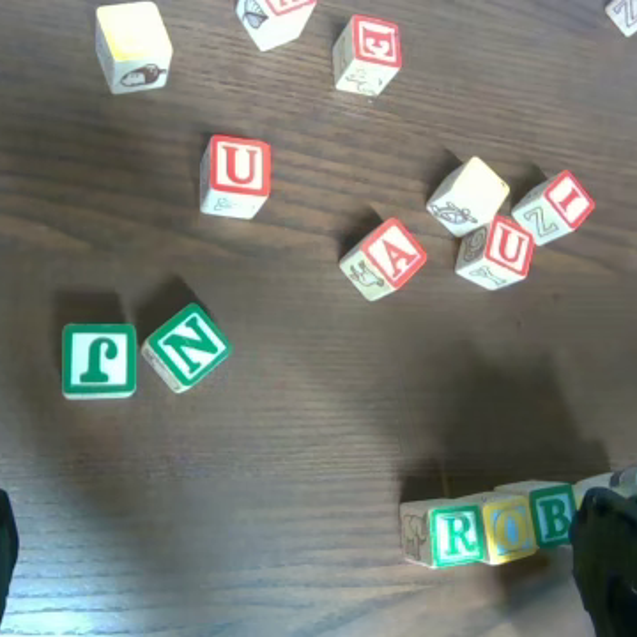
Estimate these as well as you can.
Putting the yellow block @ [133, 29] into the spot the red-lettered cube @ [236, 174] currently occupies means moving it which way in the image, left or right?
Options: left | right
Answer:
right
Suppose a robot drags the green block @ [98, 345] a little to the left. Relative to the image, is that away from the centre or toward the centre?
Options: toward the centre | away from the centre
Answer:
away from the centre
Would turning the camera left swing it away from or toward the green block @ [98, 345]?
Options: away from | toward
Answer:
toward
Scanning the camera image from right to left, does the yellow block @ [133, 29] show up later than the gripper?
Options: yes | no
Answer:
yes
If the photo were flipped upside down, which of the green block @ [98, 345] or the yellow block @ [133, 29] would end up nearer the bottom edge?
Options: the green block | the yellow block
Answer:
the yellow block
